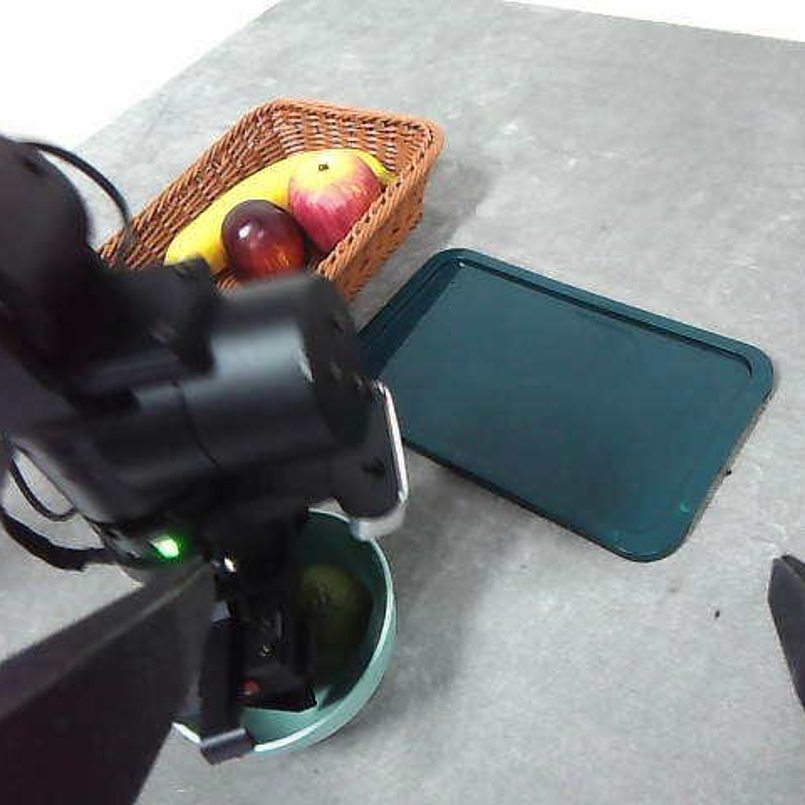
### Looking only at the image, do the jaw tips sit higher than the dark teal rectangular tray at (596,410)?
No.

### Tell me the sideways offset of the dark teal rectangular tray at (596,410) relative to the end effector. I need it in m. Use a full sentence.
Lining my fingers up with the dark teal rectangular tray at (596,410) takes a sideways move of 0.065 m to the right.

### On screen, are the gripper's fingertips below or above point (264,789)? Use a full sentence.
The gripper's fingertips appear above point (264,789) in the image.

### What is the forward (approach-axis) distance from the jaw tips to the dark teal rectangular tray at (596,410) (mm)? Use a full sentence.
To be level with the dark teal rectangular tray at (596,410), the gripper must still advance 331 mm.

